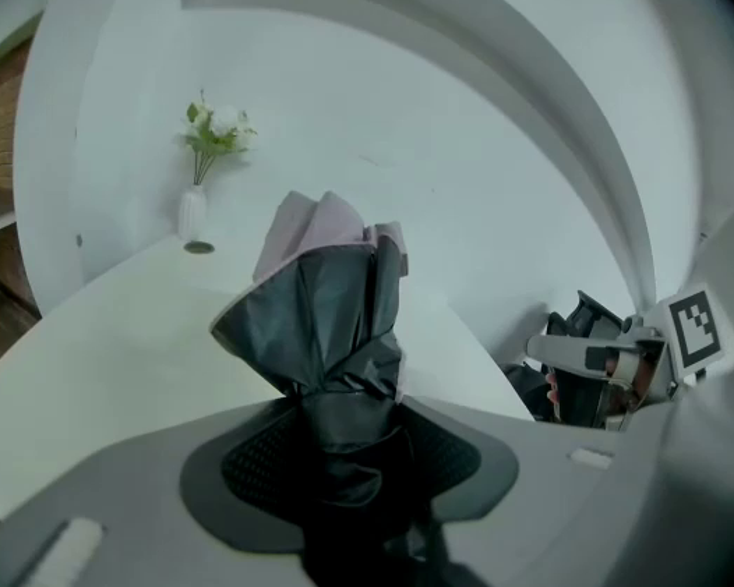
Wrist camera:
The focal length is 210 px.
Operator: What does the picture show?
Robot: A gripper is at a bundle of dark, shiny material with a pale pinkish top, near a pale table with a vase of flowers, and another robotic gripper is at the right.
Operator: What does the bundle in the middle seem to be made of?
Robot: It seems to be made of thin, flexible fabric or plastic sheeting.
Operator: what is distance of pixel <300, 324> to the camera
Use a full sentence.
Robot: The scene depth at pixel <300, 324> is 9.4 cm.
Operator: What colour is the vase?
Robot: The vase is white.
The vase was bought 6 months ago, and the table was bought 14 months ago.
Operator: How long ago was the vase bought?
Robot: The vase was bought 6 months ago.
